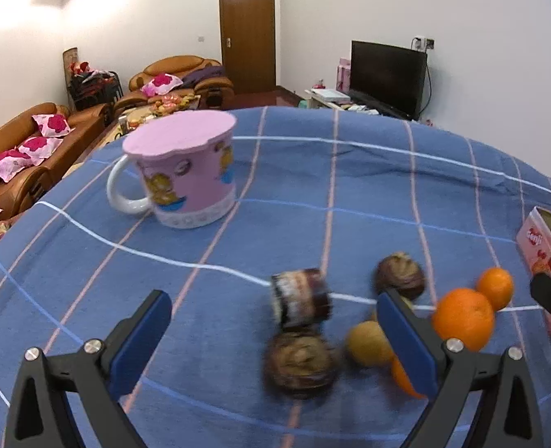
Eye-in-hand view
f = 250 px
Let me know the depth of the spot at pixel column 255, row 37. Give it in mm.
3233 mm

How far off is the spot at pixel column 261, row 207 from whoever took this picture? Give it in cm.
23.4 cm

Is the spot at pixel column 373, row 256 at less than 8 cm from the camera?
No

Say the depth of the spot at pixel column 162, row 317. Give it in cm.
9.5 cm

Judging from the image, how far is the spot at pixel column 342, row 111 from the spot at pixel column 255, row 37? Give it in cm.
413.4 cm

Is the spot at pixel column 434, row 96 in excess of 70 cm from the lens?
Yes

